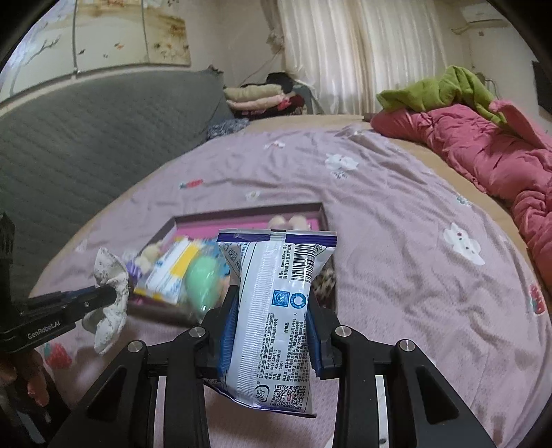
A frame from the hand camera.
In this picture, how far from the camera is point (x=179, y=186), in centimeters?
Around 59.2 centimeters

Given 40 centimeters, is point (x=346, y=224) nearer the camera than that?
Yes

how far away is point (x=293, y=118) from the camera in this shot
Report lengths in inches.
Around 56.0 inches

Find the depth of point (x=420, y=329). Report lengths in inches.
Around 6.7 inches

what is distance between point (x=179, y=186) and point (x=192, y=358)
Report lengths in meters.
Around 0.620 meters

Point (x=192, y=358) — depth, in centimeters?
Around 6.1 centimeters

